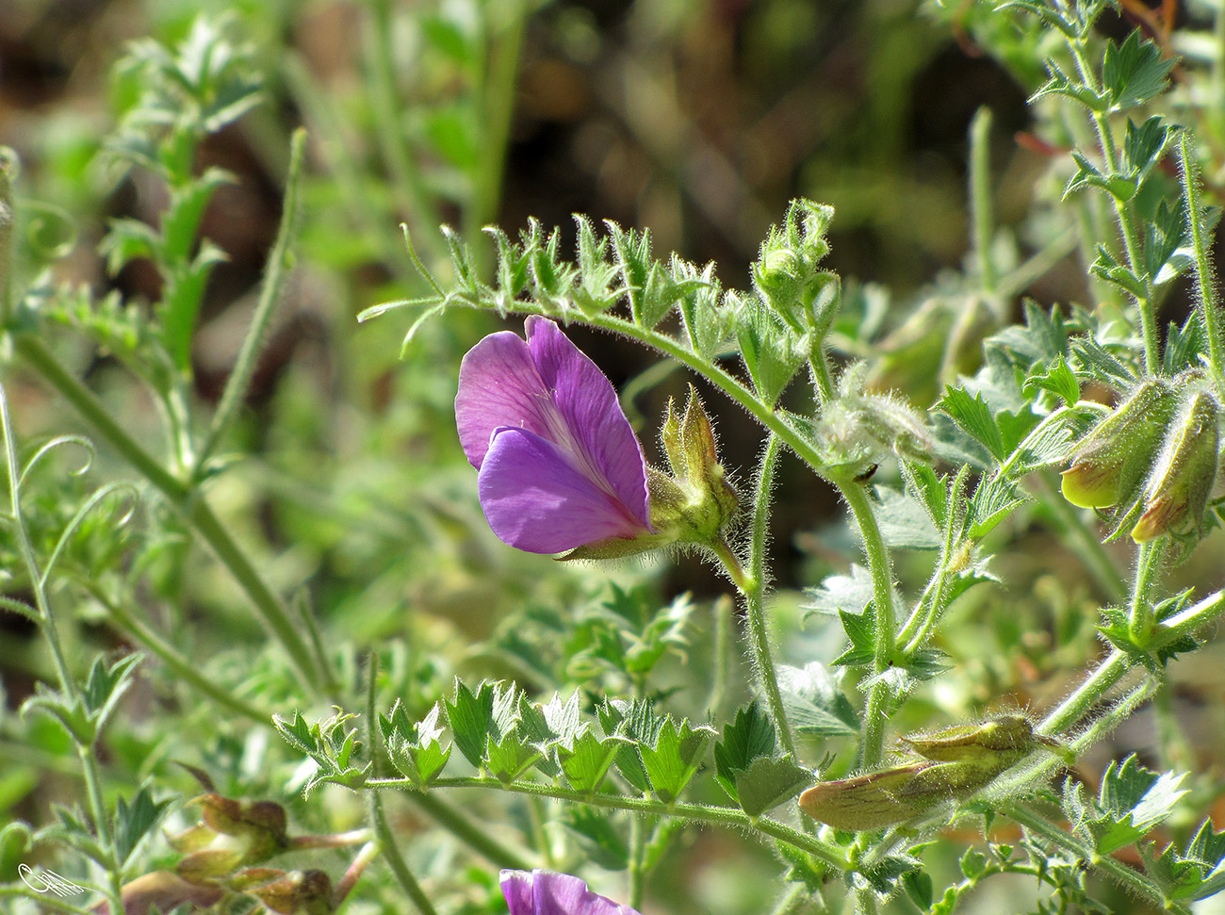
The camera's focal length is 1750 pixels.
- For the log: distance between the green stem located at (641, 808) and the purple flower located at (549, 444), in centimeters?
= 3.2
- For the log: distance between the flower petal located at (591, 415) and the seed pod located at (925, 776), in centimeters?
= 4.1
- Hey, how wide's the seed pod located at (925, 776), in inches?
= 0.2
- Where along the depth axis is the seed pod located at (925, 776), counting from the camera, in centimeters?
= 14.1
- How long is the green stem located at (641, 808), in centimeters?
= 4.0
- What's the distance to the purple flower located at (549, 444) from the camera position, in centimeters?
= 15.3
